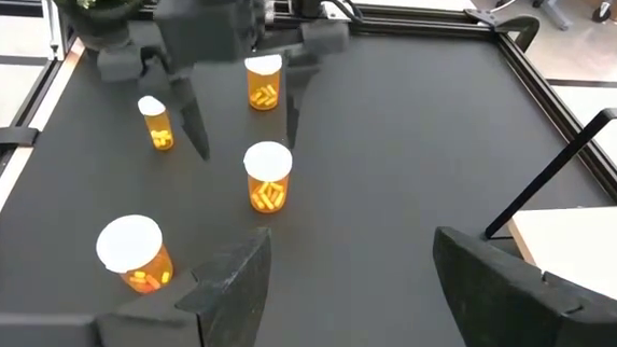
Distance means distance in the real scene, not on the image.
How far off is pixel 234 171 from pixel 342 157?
0.133 m

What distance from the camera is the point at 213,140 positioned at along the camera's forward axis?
432mm

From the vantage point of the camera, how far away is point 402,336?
305 mm

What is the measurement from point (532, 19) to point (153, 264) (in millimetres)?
746

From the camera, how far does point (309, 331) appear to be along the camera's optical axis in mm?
302

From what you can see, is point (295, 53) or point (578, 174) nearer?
point (295, 53)

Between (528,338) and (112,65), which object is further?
(112,65)

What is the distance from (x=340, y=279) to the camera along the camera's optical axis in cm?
33.4

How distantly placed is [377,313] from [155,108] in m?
0.305

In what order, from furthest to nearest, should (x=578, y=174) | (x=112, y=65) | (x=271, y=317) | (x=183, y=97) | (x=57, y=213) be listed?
(x=578, y=174) → (x=57, y=213) → (x=271, y=317) → (x=183, y=97) → (x=112, y=65)

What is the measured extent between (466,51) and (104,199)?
0.617 meters

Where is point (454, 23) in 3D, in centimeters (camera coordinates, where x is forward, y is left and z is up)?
(65.9, -28.0, 28.6)

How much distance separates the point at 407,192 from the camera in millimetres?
409

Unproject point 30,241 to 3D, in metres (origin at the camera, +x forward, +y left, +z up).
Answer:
(0.329, 0.259, -0.064)

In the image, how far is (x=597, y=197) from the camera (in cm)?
43.2

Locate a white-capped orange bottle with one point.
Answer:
(268, 176)

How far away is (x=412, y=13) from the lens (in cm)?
66.9

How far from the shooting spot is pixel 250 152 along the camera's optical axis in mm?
336
